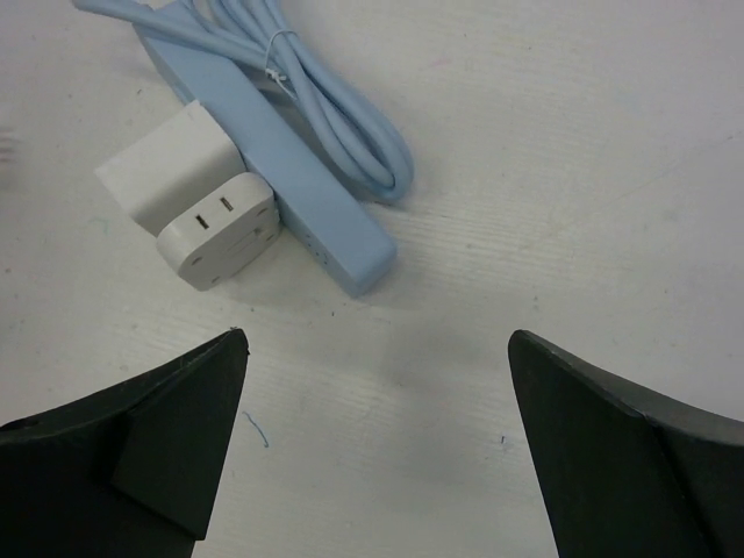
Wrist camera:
the white cube plug located at (157, 173) side-to-side offset (mm; use signs: + is right): -94
the blue socket strip located at (297, 187) side-to-side offset (mm; use signs: + is right): -37
tool tip to the blue socket strip located at (297, 187) along axis (mm): 84
